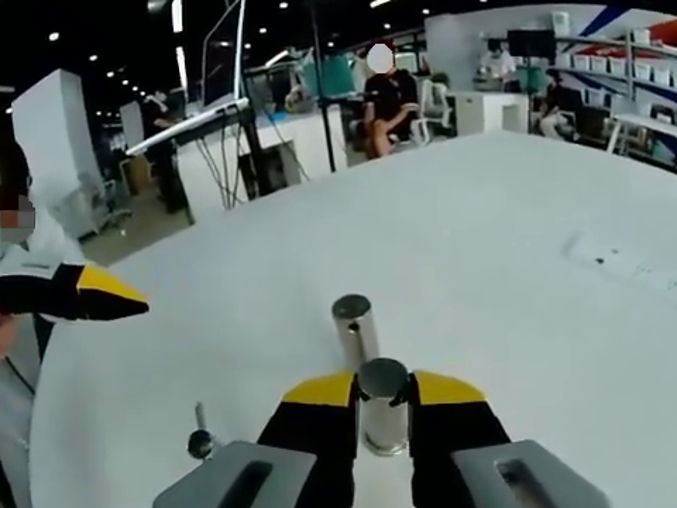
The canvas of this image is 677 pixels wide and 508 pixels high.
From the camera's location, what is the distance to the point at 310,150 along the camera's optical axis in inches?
78.48

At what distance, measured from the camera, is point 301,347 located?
0.21m

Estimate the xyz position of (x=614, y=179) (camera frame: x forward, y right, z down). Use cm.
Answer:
(37.1, 51.3, -13.5)

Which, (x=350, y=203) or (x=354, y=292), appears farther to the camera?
(x=350, y=203)

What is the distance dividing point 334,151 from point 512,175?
1741mm

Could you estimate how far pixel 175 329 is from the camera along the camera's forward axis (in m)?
0.24

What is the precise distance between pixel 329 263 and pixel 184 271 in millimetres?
186

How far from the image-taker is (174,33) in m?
3.04

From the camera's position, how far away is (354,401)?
0.300ft

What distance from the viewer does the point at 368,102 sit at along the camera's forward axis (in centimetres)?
188.0

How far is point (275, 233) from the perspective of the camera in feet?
1.25

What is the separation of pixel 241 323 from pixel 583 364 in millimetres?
260

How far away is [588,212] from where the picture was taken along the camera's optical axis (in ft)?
0.95

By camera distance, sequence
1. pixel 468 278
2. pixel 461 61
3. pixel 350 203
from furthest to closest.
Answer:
pixel 461 61 → pixel 350 203 → pixel 468 278

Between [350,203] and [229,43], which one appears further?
[229,43]

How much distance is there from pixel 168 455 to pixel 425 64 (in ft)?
19.94

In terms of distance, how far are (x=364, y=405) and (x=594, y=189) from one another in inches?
19.45

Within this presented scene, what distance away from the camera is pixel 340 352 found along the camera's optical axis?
7.85 inches

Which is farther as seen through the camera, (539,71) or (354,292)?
(539,71)

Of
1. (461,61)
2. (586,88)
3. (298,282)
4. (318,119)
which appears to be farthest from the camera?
(461,61)

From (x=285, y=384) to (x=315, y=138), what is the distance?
1.98 m

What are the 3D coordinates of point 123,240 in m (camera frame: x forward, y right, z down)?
(2.670, -2.375, -0.114)

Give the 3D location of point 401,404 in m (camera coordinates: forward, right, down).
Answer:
(0.103, 0.023, 0.058)
